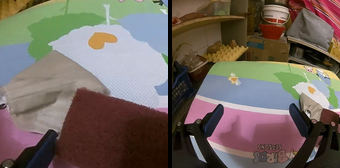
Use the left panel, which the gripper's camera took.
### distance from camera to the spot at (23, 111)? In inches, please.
5.1 inches.

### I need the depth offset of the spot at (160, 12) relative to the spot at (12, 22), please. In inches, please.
-3.5 inches.

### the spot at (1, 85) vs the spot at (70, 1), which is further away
The spot at (70, 1).

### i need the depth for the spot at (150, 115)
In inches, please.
3.8 inches.

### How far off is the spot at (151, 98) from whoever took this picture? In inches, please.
5.1 inches.

